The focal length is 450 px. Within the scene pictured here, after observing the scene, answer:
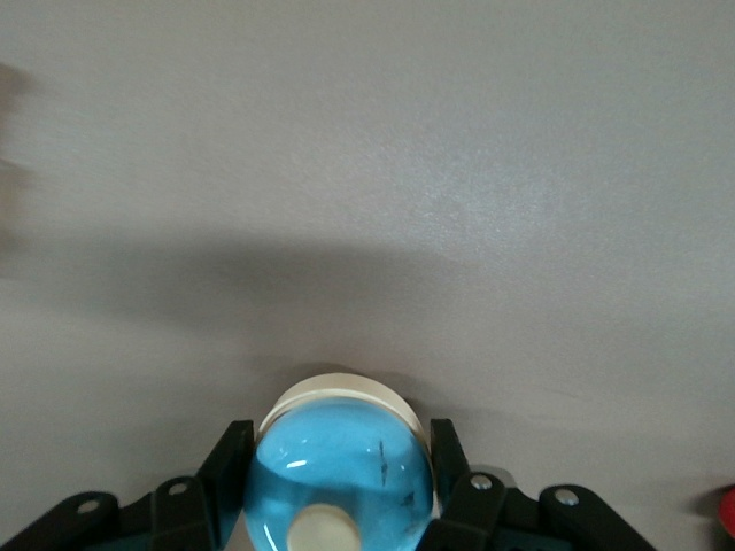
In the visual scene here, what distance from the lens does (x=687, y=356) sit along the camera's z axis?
0.17m

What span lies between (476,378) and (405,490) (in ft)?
0.20

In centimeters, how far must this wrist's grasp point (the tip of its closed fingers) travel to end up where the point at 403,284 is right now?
6.2

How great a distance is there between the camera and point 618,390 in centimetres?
17.4

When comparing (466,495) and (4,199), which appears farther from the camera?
(4,199)

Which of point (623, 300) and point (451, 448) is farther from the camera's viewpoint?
point (623, 300)

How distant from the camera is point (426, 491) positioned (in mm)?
129

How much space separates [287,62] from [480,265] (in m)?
0.10

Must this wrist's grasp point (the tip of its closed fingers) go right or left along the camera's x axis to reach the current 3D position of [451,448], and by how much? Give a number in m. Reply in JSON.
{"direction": "right", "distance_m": 0.035}

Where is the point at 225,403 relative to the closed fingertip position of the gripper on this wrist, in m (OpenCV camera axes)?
(-0.045, -0.011, 0.007)

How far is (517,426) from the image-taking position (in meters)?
0.17

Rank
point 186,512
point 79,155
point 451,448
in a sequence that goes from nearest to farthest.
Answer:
1. point 186,512
2. point 451,448
3. point 79,155

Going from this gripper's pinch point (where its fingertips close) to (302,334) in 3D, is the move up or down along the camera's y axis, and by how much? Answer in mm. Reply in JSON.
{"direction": "up", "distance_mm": 38}

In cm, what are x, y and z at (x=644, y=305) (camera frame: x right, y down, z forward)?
(10.7, 1.1, 17.1)

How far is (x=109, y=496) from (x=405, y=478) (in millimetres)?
76

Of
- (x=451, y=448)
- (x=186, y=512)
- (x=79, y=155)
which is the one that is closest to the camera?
(x=186, y=512)

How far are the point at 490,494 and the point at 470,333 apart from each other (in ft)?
0.23

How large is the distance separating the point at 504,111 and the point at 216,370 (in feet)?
0.48

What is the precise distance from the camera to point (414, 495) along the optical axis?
0.12m

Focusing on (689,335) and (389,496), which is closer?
(389,496)

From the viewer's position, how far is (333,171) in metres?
0.16

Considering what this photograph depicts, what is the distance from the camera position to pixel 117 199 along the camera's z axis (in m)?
0.16

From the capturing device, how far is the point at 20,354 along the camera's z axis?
168 millimetres

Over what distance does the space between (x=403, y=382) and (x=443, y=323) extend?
0.092 ft

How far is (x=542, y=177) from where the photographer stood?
166mm

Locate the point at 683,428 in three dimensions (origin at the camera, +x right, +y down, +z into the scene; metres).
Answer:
(0.126, 0.061, 0.177)

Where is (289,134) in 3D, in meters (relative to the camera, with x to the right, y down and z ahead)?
(-0.029, -0.052, 0.163)
